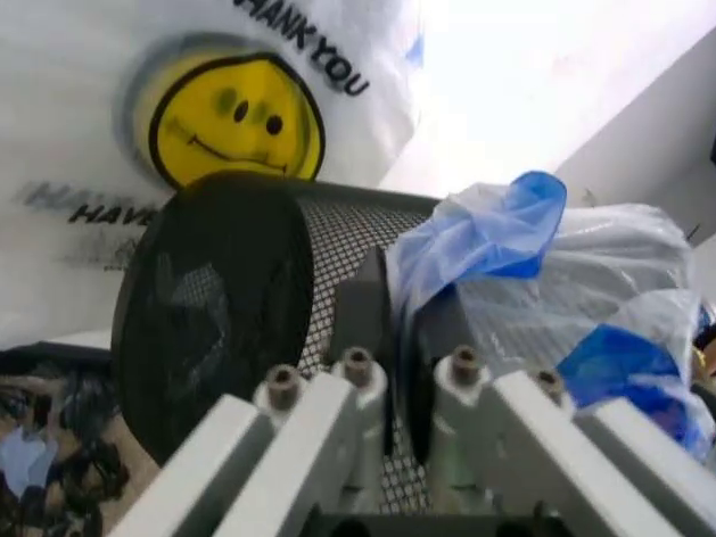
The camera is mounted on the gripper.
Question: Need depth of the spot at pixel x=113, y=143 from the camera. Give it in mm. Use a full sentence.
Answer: The distance between the lens and the spot at pixel x=113, y=143 is 234 mm.

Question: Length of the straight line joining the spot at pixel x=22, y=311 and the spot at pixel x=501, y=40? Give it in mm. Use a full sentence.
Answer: From the spot at pixel x=22, y=311 to the spot at pixel x=501, y=40 it is 463 mm.

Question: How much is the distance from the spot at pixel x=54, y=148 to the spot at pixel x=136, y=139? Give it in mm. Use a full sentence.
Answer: Measured point to point, the spot at pixel x=54, y=148 and the spot at pixel x=136, y=139 are 44 mm apart.

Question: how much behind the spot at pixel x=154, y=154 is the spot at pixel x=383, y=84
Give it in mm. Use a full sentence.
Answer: In this image, the spot at pixel x=383, y=84 is behind the spot at pixel x=154, y=154 by roughly 76 mm.

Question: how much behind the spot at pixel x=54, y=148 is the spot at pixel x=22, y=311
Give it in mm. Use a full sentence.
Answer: Along the optical axis, the spot at pixel x=22, y=311 is offset behind the spot at pixel x=54, y=148 by 47 mm.

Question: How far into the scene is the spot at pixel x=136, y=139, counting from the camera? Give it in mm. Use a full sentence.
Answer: From the lens, the spot at pixel x=136, y=139 is about 242 mm away.

